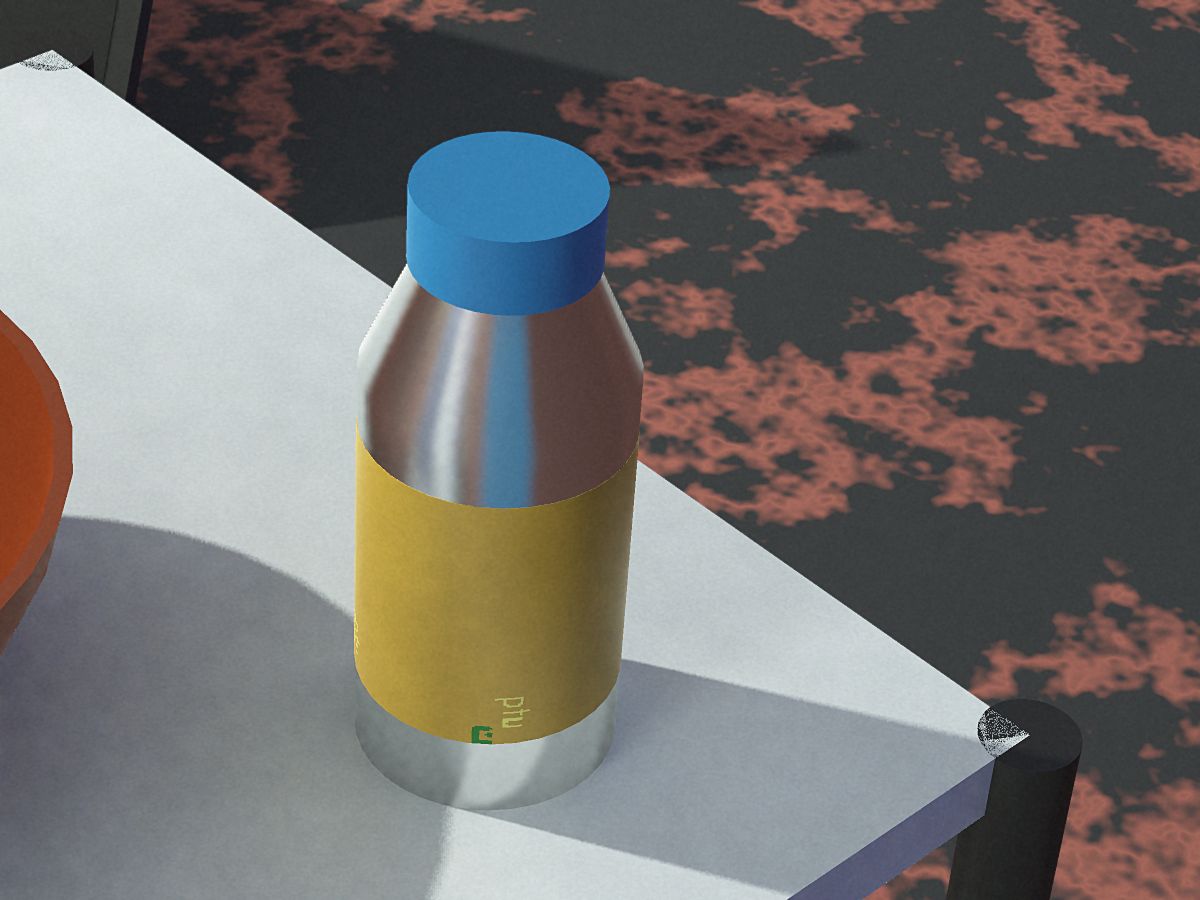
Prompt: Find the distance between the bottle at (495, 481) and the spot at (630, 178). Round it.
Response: Approx. 65 centimetres.

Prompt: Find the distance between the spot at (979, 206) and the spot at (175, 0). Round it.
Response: Approx. 33 centimetres.

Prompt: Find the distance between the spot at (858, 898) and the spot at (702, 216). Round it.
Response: Approx. 59 centimetres.

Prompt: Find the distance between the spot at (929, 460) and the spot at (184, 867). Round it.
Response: Approx. 52 centimetres.

